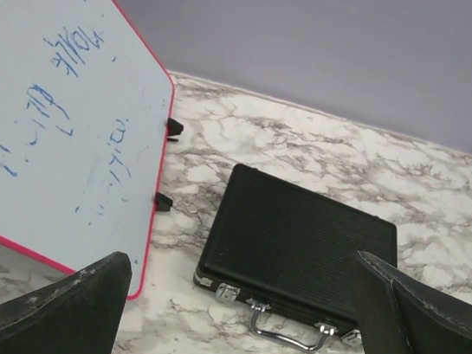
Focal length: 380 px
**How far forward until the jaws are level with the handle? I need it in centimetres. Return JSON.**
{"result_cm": 14.9}

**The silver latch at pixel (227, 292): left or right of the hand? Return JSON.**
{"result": "left"}

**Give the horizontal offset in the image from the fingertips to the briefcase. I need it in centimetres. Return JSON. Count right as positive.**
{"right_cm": 5.1}

